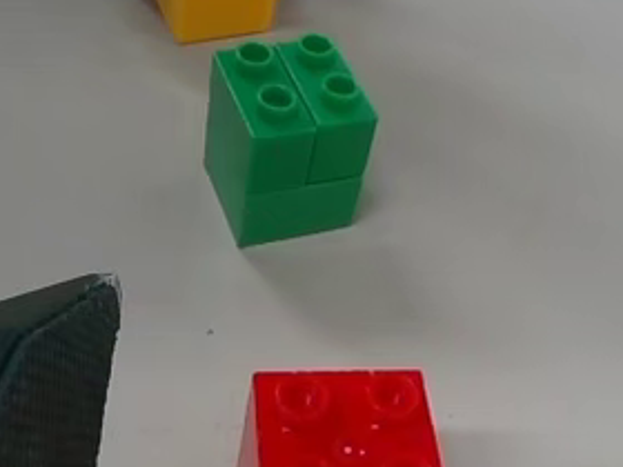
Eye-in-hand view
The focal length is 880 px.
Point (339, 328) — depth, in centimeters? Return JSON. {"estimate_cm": 21.1}
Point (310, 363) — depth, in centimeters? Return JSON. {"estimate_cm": 20.4}
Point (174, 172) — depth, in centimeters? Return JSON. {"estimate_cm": 23.3}
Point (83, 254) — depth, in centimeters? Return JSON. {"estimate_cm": 21.3}
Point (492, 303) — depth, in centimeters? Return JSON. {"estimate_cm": 22.1}
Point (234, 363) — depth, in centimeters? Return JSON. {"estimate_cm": 20.1}
